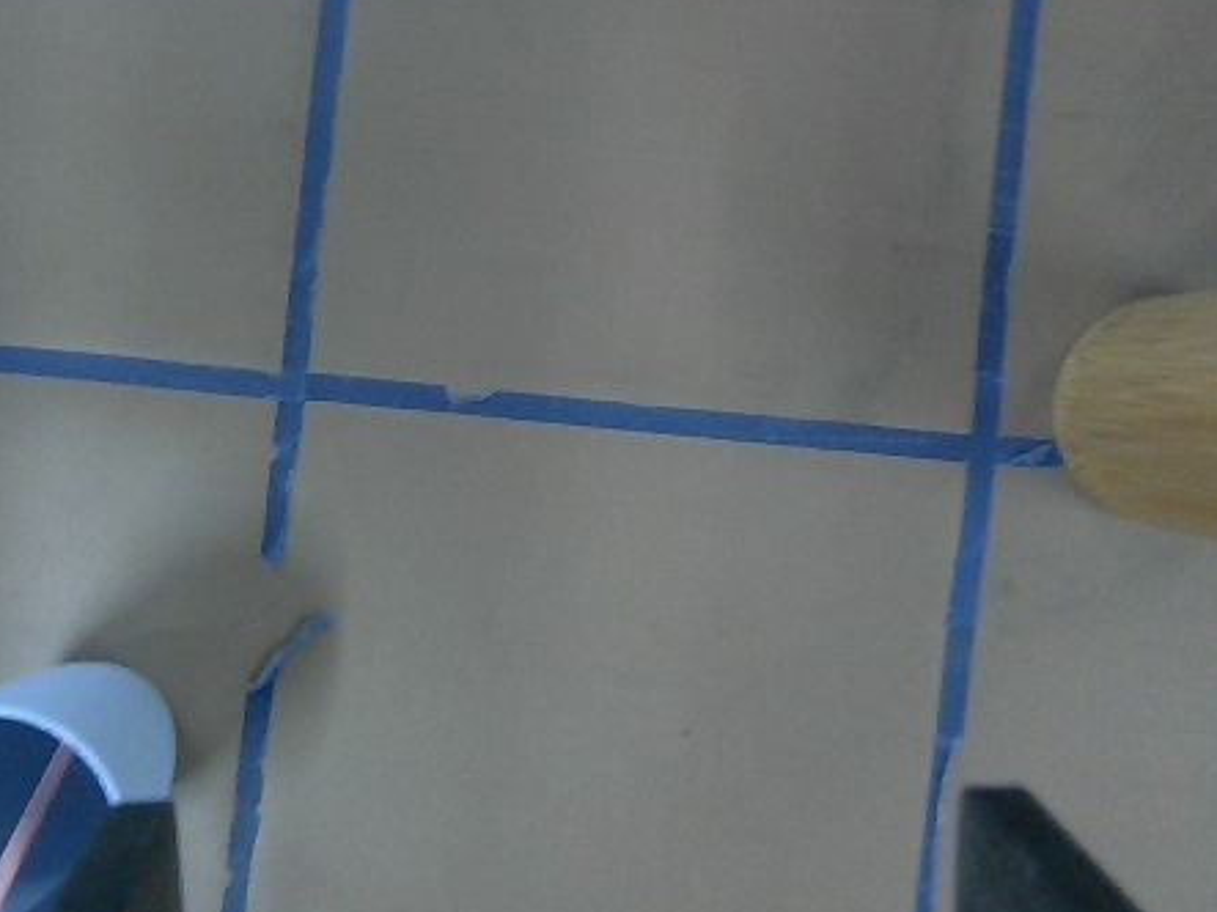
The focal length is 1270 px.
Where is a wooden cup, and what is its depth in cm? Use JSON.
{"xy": [1193, 416], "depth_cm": 36.2}
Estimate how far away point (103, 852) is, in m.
0.130
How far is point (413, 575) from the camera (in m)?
0.454
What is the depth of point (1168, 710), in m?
0.451
